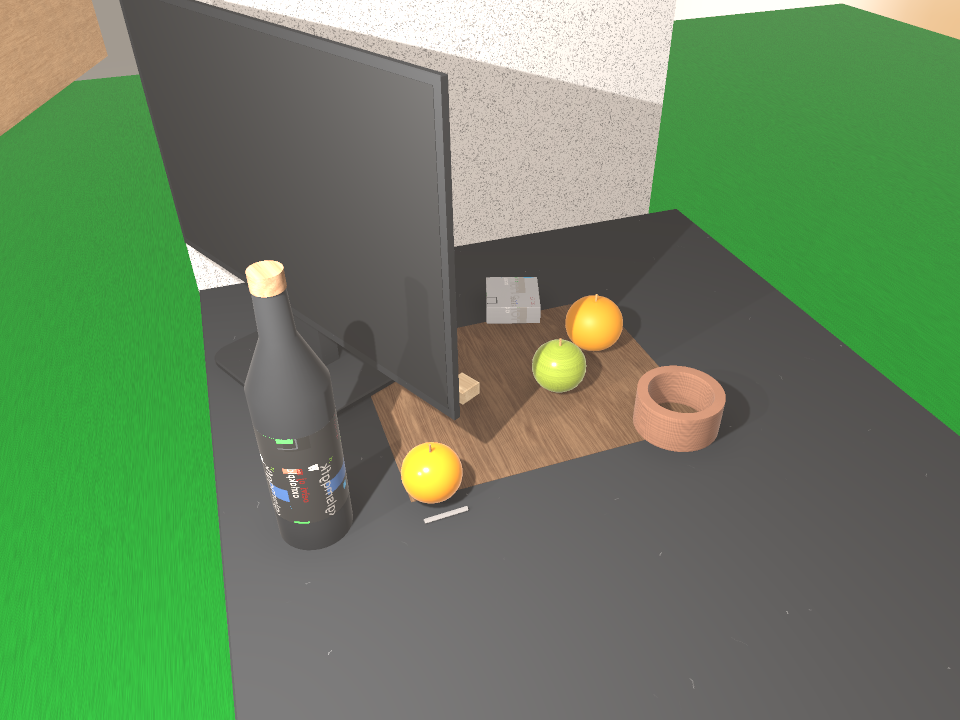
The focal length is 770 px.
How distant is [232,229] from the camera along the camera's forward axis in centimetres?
98.3

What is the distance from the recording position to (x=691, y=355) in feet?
3.355

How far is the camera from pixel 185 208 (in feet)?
3.488

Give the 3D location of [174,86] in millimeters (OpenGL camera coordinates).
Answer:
(-368, 329, -921)

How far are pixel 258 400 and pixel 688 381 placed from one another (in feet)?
1.680

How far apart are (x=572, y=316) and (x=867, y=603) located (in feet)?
1.548

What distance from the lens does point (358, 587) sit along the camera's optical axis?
731 millimetres

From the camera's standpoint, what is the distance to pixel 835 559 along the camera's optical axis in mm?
751

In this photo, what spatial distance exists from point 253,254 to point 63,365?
164.4 centimetres

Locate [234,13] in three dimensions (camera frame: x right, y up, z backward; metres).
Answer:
(-0.245, 0.345, -0.762)

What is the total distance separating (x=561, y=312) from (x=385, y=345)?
14.05 inches

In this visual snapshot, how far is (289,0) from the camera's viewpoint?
108.4 cm

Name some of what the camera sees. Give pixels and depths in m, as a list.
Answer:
- monitor [312,187]: 0.796 m

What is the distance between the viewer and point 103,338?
2.407 meters

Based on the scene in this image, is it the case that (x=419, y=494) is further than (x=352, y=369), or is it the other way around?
(x=352, y=369)

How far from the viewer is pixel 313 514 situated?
2.421 ft

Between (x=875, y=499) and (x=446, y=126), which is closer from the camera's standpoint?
(x=446, y=126)

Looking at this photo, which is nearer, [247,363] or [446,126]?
[446,126]
